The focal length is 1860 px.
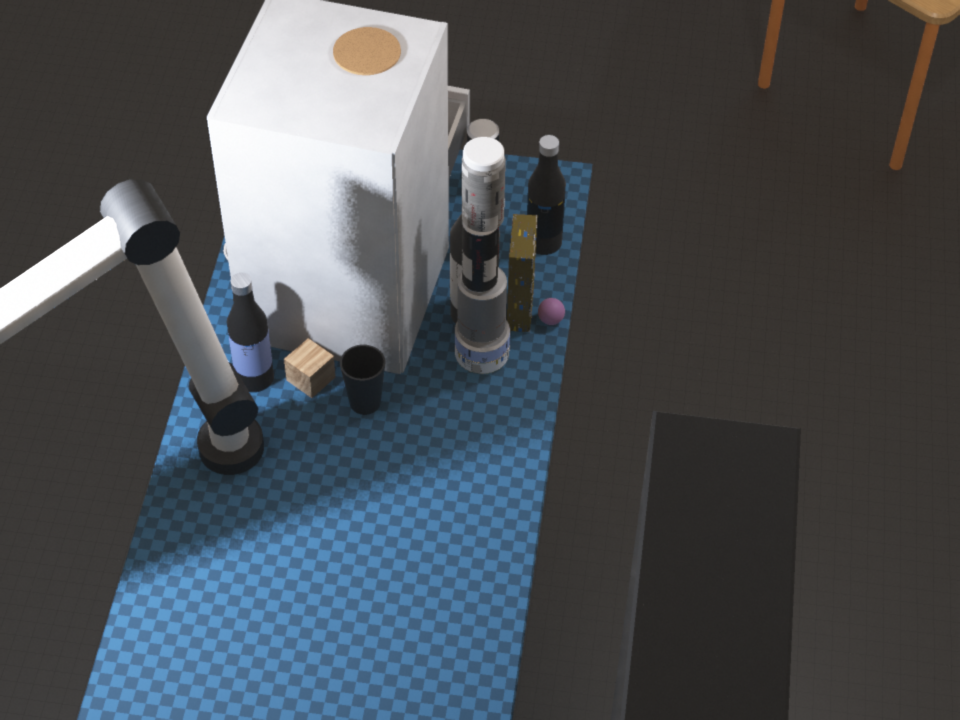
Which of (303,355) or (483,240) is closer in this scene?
(483,240)

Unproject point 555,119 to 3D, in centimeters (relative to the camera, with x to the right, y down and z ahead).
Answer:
(17.4, -55.6, 430.8)

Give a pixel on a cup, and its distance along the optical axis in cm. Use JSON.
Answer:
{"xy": [363, 377], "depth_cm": 285.7}

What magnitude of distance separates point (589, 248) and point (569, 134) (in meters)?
0.35

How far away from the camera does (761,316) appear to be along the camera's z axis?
155.42 inches

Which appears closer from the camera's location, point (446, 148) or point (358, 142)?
point (358, 142)

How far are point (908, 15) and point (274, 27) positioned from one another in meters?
2.32

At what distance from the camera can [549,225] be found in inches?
118.18

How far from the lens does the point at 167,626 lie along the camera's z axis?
2.62 m

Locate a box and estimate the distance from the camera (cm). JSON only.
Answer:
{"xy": [521, 272], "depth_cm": 284.4}

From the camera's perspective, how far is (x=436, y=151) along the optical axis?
9.187ft

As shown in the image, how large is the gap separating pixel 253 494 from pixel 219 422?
0.14m

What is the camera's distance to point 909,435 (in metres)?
3.76

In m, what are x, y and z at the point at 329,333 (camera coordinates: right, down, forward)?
(-0.232, -0.041, 2.868)

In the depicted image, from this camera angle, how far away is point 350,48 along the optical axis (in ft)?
8.67

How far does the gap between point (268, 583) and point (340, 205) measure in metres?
0.55

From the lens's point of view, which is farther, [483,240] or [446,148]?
[446,148]

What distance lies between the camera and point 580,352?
388.3cm

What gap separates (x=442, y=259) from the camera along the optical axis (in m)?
3.03
